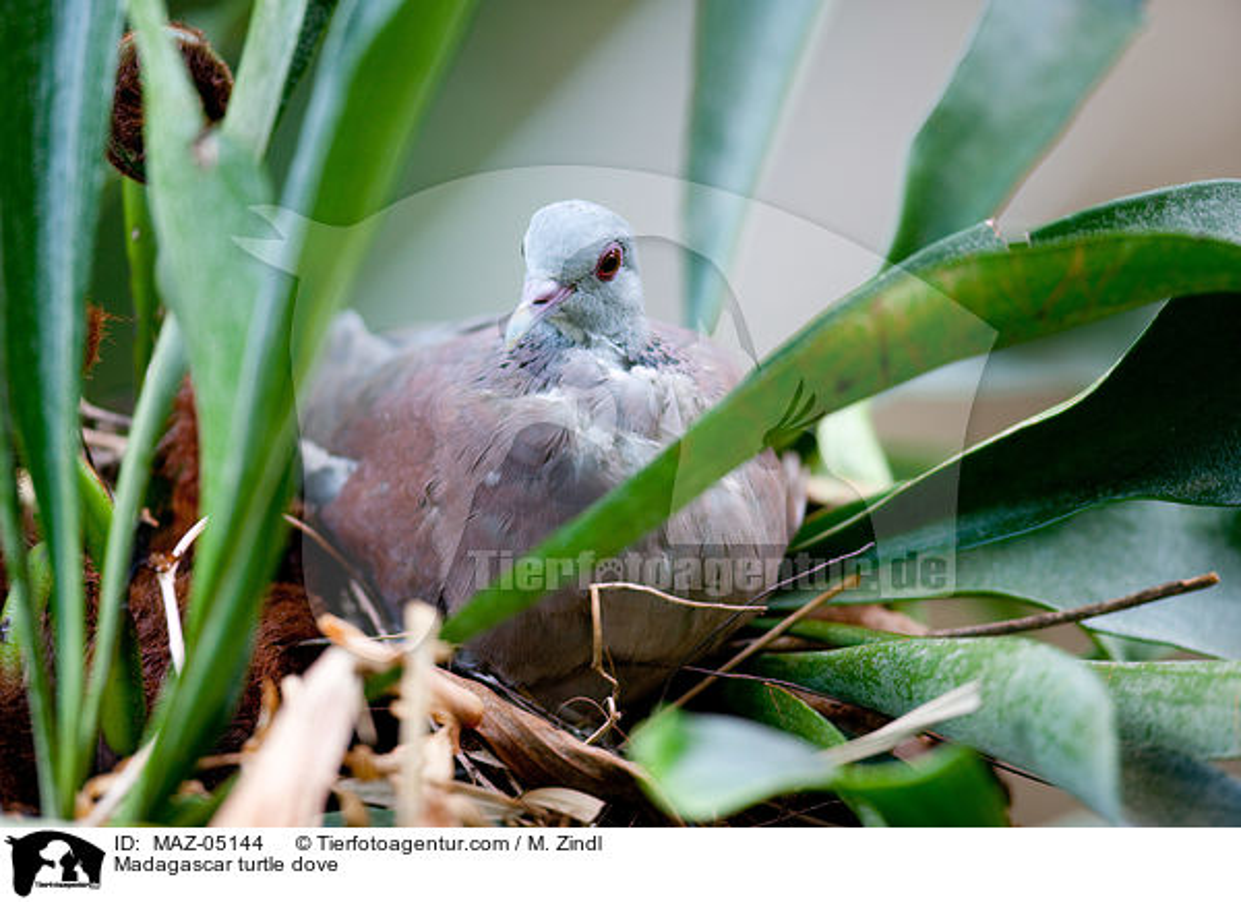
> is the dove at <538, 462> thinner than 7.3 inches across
yep
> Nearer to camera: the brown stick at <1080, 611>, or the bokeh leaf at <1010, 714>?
the bokeh leaf
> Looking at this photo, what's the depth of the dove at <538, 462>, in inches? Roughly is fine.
18 inches
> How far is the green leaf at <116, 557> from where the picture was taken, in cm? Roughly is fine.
39 centimeters
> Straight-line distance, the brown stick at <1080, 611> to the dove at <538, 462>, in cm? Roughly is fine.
16 centimeters
